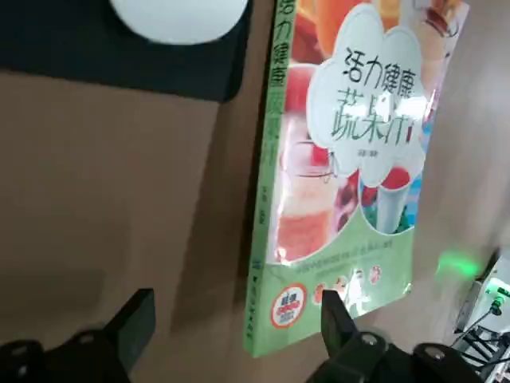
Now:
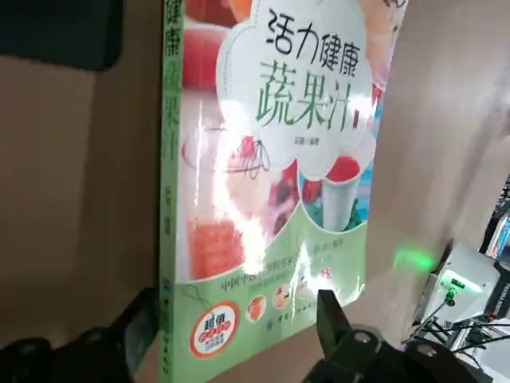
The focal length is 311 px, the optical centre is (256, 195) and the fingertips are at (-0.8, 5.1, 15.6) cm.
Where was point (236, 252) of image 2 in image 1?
[308, 242]
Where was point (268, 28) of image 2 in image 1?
[344, 62]
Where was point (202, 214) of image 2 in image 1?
[287, 209]
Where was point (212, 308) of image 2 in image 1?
[287, 287]
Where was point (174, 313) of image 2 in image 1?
[262, 287]
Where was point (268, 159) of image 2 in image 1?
[338, 168]
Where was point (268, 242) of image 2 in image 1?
[333, 238]
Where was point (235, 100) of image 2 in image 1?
[317, 120]
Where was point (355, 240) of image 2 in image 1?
[403, 243]
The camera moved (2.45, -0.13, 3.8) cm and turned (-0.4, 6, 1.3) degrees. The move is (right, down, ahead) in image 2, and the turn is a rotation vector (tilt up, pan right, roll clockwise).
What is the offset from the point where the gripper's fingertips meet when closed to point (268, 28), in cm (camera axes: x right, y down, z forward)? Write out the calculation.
In image 1: (344, 62)
Lens distortion: small
Corrected for the turn = (344, 62) rotated by (0.4, -6, -1.3) degrees = (307, 61)
Shift in x = 307 - 268 = 39 px
Pixels from centre = 307 - 256 = 51 px
Depth = (focal length × move right - pixels from centre × move ahead) / shift = (311 × 2.45 - 51 × 3.8) / 39 = (761.95 - 193.8) / 39 = 568.15 / 39 = 14.6 cm
Right of the camera ≈ 0.6 cm
Down from the camera ≈ -8.0 cm
Offset = (right, down, depth) - fingertips = (0.6, -8.0, 14.6) - (-0.8, 5.1, 15.6) = (1.4, -13.1, -1.0) cm
If I closed now, would that point be between the fingertips? no
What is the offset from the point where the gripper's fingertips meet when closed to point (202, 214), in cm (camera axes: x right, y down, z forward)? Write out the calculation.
In image 1: (287, 209)
Lens distortion: small
Corrected for the turn = (287, 209) rotated by (0.4, -6, -1.3) degrees = (255, 206)
Shift in x = 255 - 202 = 53 px
Pixels from centre = 255 - 256 = -1 px
Depth = (focal length × move right - pixels from centre × move ahead) / shift = (311 × 2.45 - (-1) × 3.8) / 53 = (761.95 - (-3.8)) / 53 = 765.75 / 53 = 14.4 cm
Right of the camera = (x - centre x) × depth / focal length = (202 - 256) × 14.4 / 311 = -2.5 cm
Down from the camera = (y - centre y) × depth / focal length = (214 - 195) × 14.4 / 311 = 0.9 cm
Offset = (right, down, depth) - fingertips = (-2.5, 0.9, 14.4) - (-0.8, 5.1, 15.6) = (-1.7, -4.2, -1.2) cm
If I closed now, would that point be between the fingertips? no
